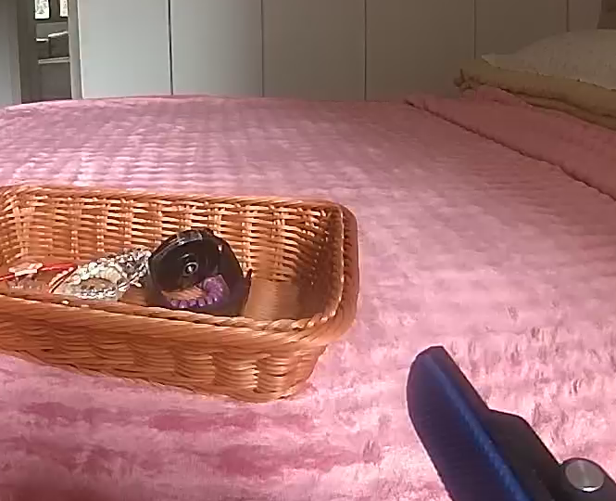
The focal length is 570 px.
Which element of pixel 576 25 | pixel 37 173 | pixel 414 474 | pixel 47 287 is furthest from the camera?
pixel 576 25

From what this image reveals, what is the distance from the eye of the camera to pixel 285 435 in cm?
27.4

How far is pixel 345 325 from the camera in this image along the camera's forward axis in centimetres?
26.6

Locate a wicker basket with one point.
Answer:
[138, 291]

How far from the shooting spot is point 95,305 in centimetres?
26.1

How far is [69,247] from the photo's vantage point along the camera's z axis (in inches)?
17.06

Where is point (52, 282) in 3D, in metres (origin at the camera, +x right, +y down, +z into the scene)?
(-0.183, 0.025, 0.384)

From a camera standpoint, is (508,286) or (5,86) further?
(5,86)

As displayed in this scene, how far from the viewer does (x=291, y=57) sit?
2120mm

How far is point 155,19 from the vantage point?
197.8 centimetres

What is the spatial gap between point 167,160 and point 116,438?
1.845ft

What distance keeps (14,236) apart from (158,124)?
66.0cm

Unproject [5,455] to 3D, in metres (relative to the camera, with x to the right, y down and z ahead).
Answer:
(-0.137, 0.100, 0.230)

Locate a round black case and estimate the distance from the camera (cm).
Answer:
[194, 261], 35.6 cm

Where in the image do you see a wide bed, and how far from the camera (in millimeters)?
(379, 175), 746 millimeters

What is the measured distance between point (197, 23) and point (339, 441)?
2.026 m

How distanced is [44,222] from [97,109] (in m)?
0.911

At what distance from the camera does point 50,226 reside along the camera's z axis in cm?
43.4

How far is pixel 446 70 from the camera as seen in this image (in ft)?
7.314

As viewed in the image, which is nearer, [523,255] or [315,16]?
[523,255]
